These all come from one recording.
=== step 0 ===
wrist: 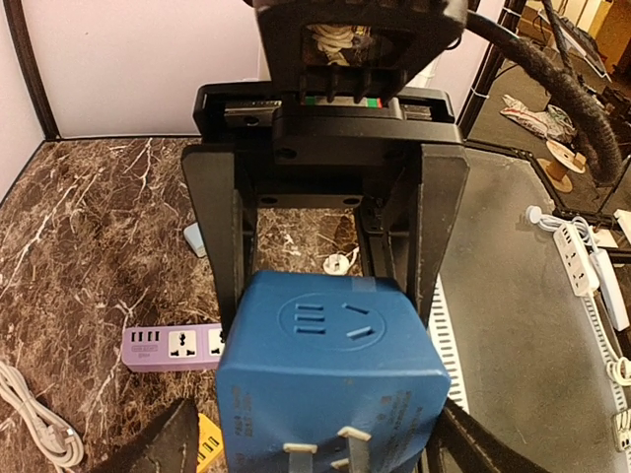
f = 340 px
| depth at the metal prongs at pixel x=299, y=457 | 7.9 centimetres. |
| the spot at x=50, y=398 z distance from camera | 31.5 centimetres. |
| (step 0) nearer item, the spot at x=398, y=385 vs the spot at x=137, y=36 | The spot at x=398, y=385. |
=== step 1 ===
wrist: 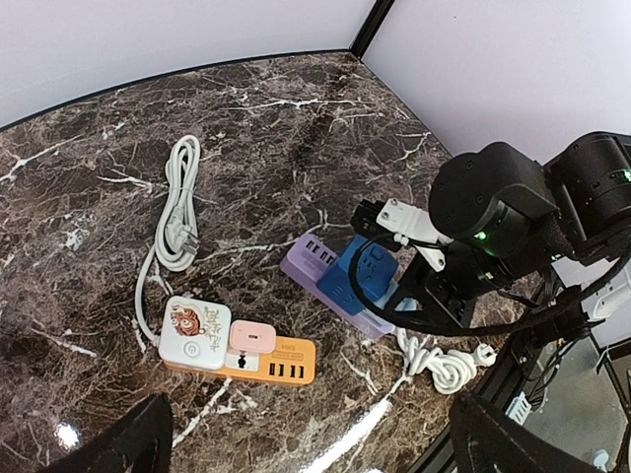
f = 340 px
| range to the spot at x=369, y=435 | 35.2 centimetres. |
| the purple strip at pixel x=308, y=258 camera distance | 40.5 centimetres. |
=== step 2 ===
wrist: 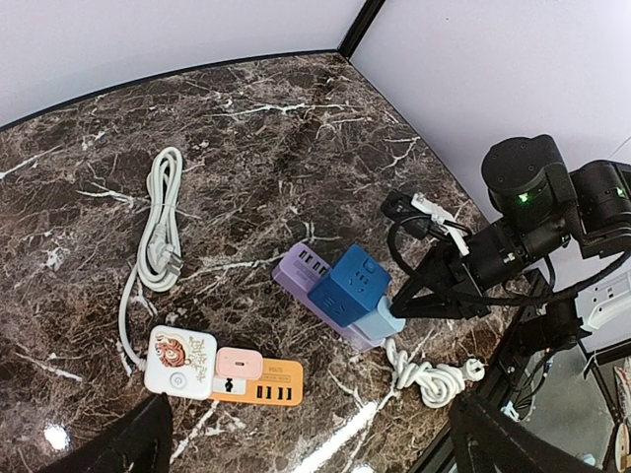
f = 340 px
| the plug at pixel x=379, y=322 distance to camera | 36.6 centimetres. |
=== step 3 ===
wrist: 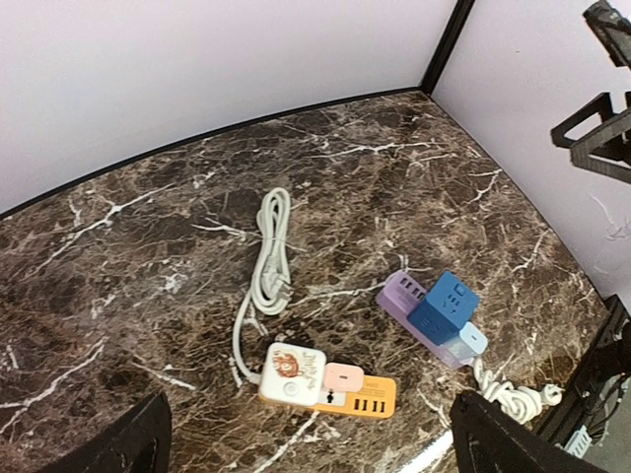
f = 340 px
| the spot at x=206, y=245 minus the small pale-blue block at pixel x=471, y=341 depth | 9.4 centimetres. |
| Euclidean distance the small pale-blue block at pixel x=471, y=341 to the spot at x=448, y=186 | 33.5 centimetres. |
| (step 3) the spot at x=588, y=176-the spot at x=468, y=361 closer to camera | The spot at x=468, y=361. |
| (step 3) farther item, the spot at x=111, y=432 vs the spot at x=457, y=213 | The spot at x=457, y=213. |
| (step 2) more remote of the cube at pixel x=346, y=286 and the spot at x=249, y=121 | The spot at x=249, y=121. |
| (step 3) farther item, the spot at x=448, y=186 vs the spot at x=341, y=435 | The spot at x=448, y=186. |
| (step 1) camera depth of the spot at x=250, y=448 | 30.5 centimetres. |
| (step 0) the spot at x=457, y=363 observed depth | 41.8 centimetres. |
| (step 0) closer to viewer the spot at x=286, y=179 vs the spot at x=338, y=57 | The spot at x=338, y=57. |
